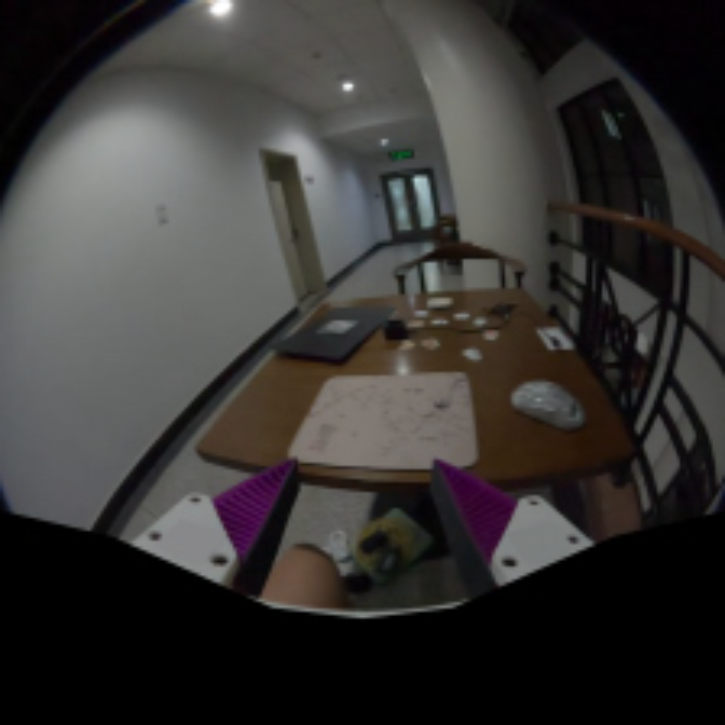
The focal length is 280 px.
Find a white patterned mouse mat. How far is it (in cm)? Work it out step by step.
Location: (386, 419)
Opposite edges: (301, 426), (473, 420)
Apparent size = √((473 - 301)² + (426 - 420)²) = 172 px
Physical size ≈ 26.8 cm
Depth = focal length · physical size / apparent size = 280 · 26.8 / 172 = 43.6 cm
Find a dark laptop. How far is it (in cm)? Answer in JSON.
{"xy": [325, 334], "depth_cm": 73.1}
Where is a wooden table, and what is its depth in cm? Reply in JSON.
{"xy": [292, 406], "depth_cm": 50.4}
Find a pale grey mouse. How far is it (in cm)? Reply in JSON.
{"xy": [551, 402], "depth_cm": 33.6}
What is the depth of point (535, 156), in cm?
105.8
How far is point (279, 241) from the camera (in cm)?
294.0
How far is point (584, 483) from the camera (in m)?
0.860
